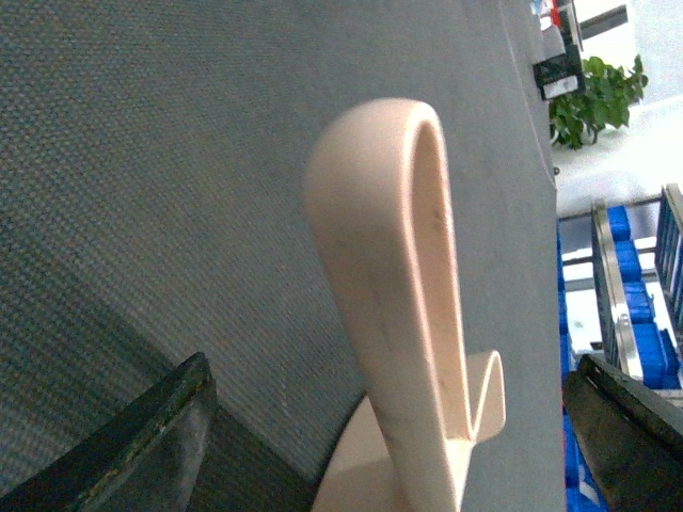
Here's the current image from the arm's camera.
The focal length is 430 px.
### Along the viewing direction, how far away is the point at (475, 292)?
15.4 inches

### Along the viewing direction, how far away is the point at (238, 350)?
5.6 inches

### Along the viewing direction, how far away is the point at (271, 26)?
7.6 inches

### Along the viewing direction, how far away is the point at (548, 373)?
23.7 inches

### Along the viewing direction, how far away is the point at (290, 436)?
6.1 inches

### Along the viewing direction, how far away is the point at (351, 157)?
2.5 inches

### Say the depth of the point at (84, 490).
2.4 inches

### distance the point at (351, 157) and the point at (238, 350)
3.8 inches

